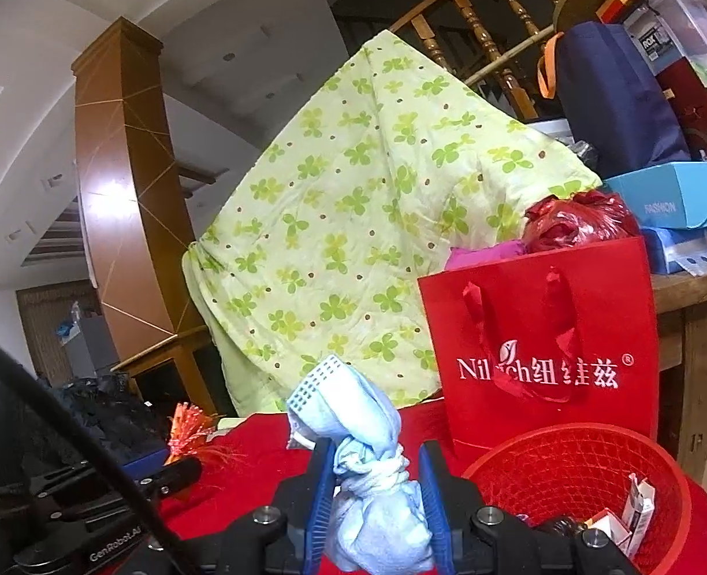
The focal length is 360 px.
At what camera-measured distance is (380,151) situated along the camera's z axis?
4.174 ft

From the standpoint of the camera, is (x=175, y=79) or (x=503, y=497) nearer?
(x=503, y=497)

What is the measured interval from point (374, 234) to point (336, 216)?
0.158 metres

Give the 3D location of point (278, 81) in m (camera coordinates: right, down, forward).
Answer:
(-0.769, -2.123, 3.109)

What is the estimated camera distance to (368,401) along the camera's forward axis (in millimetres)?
119

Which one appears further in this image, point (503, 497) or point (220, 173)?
point (220, 173)

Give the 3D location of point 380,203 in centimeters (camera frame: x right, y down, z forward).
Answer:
(9.6, -30.6, 126.3)

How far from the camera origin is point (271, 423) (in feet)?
3.135

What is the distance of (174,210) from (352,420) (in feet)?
5.456

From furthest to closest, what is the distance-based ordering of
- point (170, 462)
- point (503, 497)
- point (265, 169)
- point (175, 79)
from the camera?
point (175, 79) > point (265, 169) > point (503, 497) > point (170, 462)

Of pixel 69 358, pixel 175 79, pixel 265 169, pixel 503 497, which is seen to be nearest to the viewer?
pixel 503 497

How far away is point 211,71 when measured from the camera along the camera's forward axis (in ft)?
8.214

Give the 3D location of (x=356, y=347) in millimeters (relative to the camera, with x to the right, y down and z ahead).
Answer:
(11, 209, 1224)

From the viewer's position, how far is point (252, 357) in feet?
3.988

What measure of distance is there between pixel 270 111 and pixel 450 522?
4104mm

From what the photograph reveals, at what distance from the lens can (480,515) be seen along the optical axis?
0.219 ft

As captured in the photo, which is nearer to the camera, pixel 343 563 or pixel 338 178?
pixel 343 563

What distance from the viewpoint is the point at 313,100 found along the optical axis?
1348 mm

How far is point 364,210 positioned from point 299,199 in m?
0.260

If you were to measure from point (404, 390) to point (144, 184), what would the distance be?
135.7cm

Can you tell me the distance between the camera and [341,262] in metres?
1.297

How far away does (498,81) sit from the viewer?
50.81 inches

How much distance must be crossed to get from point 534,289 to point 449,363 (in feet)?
0.685
